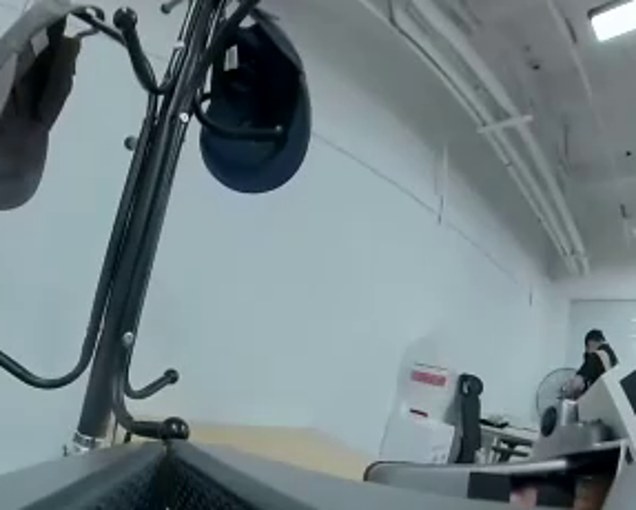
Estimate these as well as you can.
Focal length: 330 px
Query: I want to know how far the navy cap at (x=255, y=107) is from the grey cap at (x=18, y=107). Use mm.
Result: Close to 330 mm.
Query: Distance between point (x=165, y=123) and point (x=60, y=406) please
Use mm.
Result: Around 1041 mm, point to point.
Query: distance camera point (x=27, y=107)
Use mm.
Result: 309 mm, roughly.
Query: Give me the range from the camera to the grey cap at (x=18, y=107). Use mm.
Result: Somewhere near 298 mm.
Query: Measure how far point (x=333, y=138) and point (x=156, y=318) are from each other. Use mm.
Result: About 1335 mm apart.
Query: Between point (x=27, y=107) and point (x=238, y=315), how far is it? Use mm.
Result: Approximately 1130 mm.
